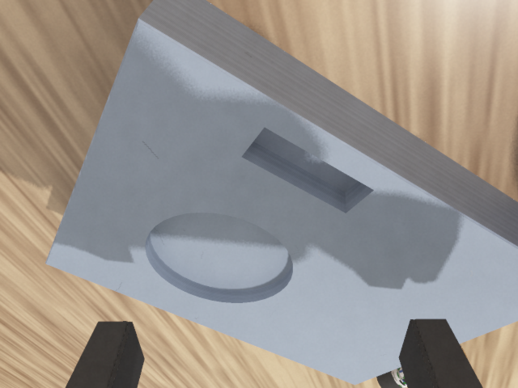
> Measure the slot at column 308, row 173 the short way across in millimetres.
12 millimeters
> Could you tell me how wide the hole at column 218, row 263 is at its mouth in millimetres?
53 millimeters
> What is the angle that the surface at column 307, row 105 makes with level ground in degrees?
90 degrees
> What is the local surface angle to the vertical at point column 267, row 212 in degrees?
90 degrees
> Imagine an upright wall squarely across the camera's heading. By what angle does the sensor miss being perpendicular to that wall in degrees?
45 degrees
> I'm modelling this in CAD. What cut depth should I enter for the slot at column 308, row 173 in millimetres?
9 millimeters
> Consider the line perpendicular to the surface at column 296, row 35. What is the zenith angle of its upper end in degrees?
0 degrees
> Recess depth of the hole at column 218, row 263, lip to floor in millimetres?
6 millimeters
